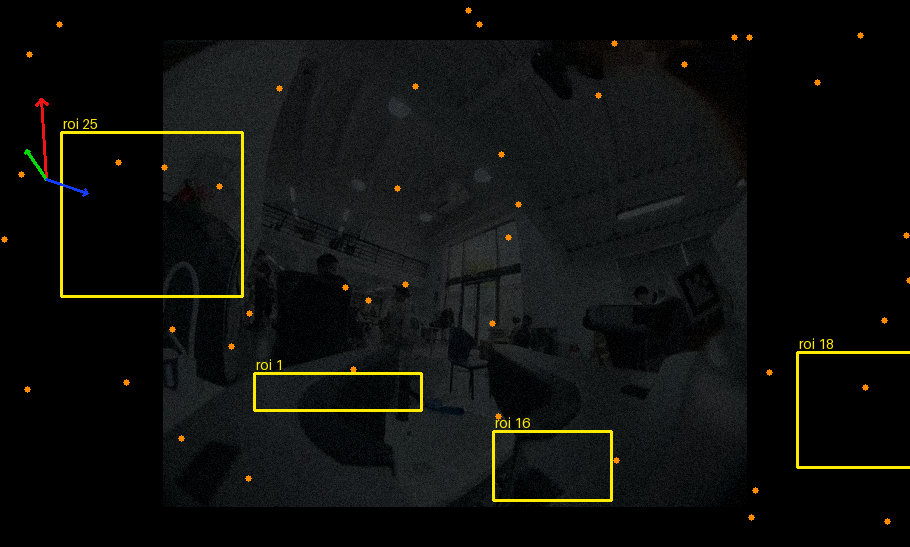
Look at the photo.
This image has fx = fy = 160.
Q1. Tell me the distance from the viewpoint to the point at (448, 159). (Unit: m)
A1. 4.95

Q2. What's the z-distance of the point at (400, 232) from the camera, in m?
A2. 7.70

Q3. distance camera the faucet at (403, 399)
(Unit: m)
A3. 0.48

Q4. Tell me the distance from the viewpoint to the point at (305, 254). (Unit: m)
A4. 4.61

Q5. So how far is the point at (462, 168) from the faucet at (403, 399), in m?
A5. 6.42

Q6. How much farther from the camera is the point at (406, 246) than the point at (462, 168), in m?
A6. 2.67

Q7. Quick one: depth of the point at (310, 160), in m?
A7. 4.33

